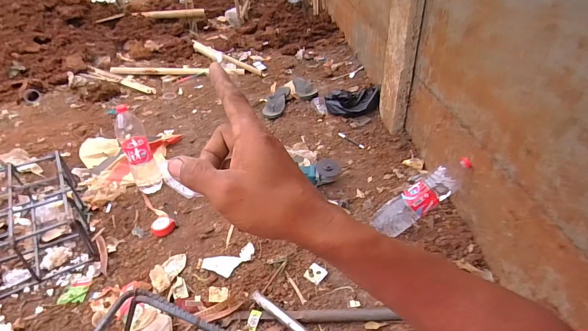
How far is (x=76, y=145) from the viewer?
144.1 cm

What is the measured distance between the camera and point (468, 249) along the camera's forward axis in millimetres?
935

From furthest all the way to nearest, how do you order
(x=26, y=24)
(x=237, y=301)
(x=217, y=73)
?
(x=26, y=24), (x=237, y=301), (x=217, y=73)

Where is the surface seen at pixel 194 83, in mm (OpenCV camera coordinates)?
(-573, -472, 1981)

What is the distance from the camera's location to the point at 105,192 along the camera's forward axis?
1.184m

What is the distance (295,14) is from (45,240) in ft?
7.521

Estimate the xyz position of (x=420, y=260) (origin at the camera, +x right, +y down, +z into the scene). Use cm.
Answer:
(9.8, 7.4, 26.7)

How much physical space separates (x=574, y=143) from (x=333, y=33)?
7.031 ft

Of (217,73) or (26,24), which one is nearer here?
(217,73)

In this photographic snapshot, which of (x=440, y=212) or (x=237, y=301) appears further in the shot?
(x=440, y=212)

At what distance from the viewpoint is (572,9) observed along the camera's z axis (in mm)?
591

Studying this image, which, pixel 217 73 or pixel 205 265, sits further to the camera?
pixel 205 265

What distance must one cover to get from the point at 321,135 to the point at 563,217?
3.069ft

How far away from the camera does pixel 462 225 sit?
0.970 m

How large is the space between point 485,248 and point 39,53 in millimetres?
2520

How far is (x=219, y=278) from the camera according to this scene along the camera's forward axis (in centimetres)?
90.1

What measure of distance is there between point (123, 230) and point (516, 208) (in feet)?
3.525

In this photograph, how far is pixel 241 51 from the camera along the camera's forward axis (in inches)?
91.47

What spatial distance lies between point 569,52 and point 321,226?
0.628m

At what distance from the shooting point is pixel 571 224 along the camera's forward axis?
622 millimetres

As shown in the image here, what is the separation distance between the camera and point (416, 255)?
10.41 inches

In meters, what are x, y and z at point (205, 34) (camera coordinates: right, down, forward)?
(-0.696, -1.035, 2.720)

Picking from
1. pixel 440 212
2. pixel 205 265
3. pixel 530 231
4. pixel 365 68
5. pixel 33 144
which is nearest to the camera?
pixel 530 231
